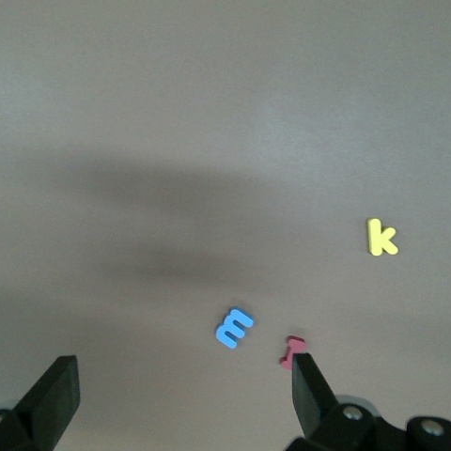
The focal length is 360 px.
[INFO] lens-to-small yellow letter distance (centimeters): 31.7
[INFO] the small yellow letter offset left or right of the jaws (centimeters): right: 16.1
